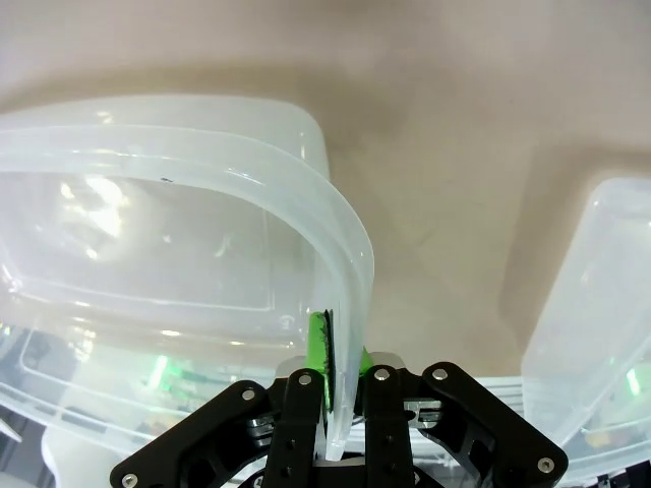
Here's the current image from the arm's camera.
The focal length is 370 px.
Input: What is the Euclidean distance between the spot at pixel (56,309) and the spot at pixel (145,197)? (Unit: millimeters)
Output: 167
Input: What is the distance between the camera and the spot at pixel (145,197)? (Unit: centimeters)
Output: 18.9
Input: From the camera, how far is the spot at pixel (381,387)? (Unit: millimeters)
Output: 109
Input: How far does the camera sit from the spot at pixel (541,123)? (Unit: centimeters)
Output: 14.8
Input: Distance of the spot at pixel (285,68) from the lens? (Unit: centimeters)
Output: 14.7
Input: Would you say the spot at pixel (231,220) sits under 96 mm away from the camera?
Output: No
